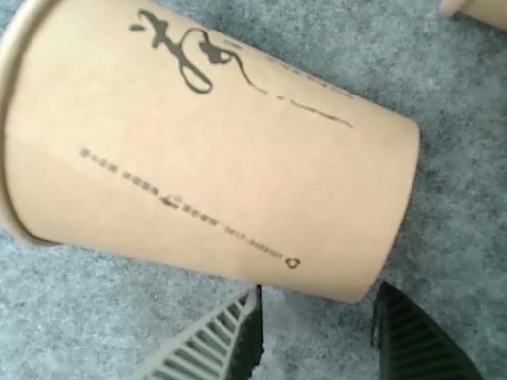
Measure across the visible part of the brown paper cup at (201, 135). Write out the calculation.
Actual span: about 5.4 cm
Edge pixels: (177, 265), (220, 34)
Apparent span = sqrt((220 - 177)^2 + (265 - 34)^2) = 235 px
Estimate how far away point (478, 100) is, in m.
0.15
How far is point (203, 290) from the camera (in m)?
0.16
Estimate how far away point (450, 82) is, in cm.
15.1
